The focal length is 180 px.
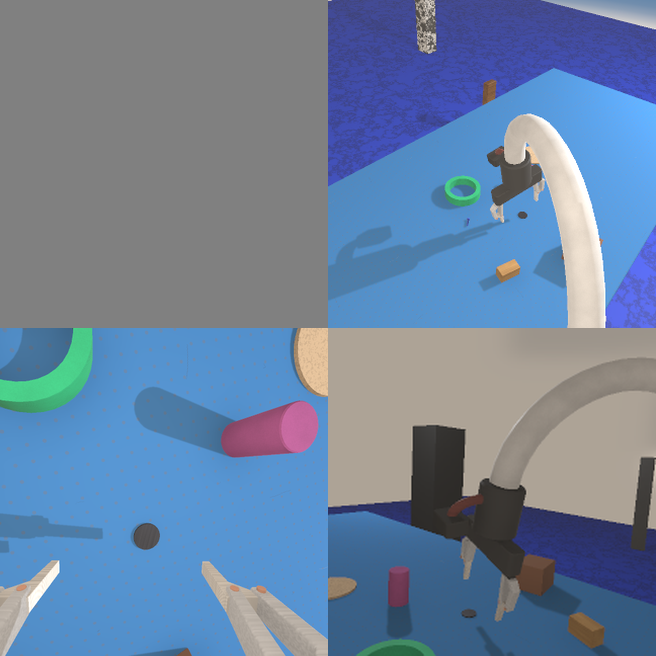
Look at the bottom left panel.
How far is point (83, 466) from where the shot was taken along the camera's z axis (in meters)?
0.146

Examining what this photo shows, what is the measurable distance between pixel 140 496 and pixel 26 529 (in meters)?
0.098

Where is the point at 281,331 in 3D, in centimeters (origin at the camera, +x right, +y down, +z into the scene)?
(11.5, -16.1, 19.9)

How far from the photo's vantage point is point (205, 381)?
0.176m

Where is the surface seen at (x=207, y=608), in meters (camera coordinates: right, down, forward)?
(0.046, 0.129, 0.211)

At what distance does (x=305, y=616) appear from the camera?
0.891ft

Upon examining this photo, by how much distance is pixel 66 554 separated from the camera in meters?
0.149

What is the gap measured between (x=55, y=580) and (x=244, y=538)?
197 millimetres

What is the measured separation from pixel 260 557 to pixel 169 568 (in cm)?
11.4

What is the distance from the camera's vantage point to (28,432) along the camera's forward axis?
0.420 feet

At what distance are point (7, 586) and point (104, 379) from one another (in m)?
0.187

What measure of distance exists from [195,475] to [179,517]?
44mm

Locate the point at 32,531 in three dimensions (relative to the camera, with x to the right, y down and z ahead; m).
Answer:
(-0.107, 0.032, 0.137)

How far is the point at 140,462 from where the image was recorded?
0.535 ft

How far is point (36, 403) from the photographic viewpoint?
113 mm

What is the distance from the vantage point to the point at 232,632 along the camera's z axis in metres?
0.229

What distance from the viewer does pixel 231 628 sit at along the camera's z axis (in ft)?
0.748
